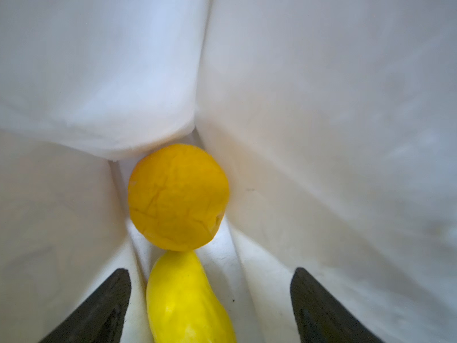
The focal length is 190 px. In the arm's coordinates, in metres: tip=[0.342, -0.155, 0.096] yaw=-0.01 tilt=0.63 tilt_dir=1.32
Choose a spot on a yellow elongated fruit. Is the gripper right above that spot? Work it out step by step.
Yellow elongated fruit: at (186, 296)
Going straight down, the gripper lands at: (195, 253)
Offset right in the picture ≈ -0.007 m
Offset up in the picture ≈ -0.023 m
Picture right, in the arm's axes = (cos(yaw), sin(yaw)) = (cos(-0.01), sin(-0.01)) = (1.000, -0.010)
Picture up, in the arm's axes = (-sin(yaw), cos(yaw)) = (0.010, 1.000)
Move = offset right × picture right + offset up × picture up = -0.007 × (1.000, -0.010) + (-0.023) × (0.010, 1.000) = (-0.007, -0.023) m
Target = tip + move = (0.342, -0.155) + (-0.007, -0.023) = (0.335, -0.178) m
Distance to move = √((-0.007)² + (-0.023)²) = 0.024 m
Lined up (within 0.02 m)? 0.024 ≥ 0.02, so no
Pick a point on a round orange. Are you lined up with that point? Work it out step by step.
Round orange: at (177, 197)
Going straight down, the gripper lands at: (195, 253)
Offset right in the picture ≈ -0.014 m
Offset up in the picture ≈ 0.039 m
Picture right, in the arm's axes = (cos(yaw), sin(yaw)) = (cos(-0.01), sin(-0.01)) = (1.000, -0.010)
Picture up, in the arm's axes = (-sin(yaw), cos(yaw)) = (0.010, 1.000)
Move = offset right × picture right + offset up × picture up = -0.014 × (1.000, -0.010) + 0.039 × (0.010, 1.000) = (-0.014, 0.039) m
Target = tip + move = (0.342, -0.155) + (-0.014, 0.039) = (0.328, -0.116) m
Distance to move = √((-0.014)² + 0.039²) = 0.041 m
Lined up (within 0.02 m)? 0.041 ≥ 0.02, so no
